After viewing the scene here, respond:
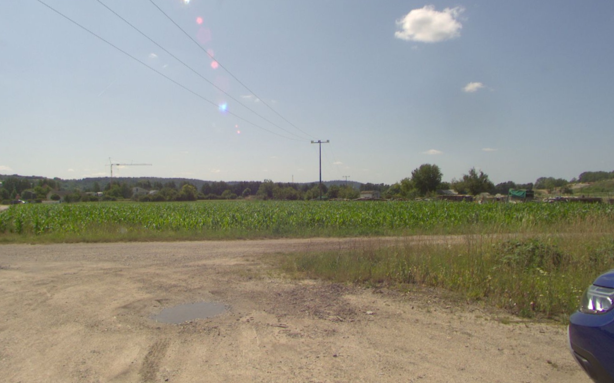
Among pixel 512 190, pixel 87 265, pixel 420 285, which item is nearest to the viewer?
pixel 420 285

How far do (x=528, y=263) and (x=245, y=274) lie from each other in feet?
16.2

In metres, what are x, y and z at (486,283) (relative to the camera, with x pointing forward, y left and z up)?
(7.10, -2.71, -1.36)

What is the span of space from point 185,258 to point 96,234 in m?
5.53

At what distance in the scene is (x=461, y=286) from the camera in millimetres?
7017

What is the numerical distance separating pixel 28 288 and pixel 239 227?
9780 mm

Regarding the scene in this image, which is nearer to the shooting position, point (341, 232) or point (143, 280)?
point (143, 280)

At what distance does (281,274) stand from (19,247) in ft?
29.3

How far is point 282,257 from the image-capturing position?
11.4 meters

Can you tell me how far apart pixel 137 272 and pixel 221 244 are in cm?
513

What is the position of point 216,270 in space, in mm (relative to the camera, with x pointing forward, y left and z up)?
(9195, 1912, -1597)

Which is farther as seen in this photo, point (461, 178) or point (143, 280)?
point (461, 178)

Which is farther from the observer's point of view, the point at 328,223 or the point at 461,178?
the point at 461,178

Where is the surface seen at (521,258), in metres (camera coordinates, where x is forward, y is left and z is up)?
(7.97, -3.61, -1.11)

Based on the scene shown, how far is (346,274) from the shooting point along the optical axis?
26.7 ft

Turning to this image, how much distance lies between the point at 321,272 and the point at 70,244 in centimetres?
922

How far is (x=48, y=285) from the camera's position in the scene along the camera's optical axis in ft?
24.0

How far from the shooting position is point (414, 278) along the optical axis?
763cm

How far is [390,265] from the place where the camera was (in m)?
8.13

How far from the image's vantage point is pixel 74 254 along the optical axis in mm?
11378

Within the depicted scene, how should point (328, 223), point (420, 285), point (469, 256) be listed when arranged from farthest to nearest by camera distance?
point (328, 223) > point (469, 256) > point (420, 285)

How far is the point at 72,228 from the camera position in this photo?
17.2 metres

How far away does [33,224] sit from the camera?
63.7ft
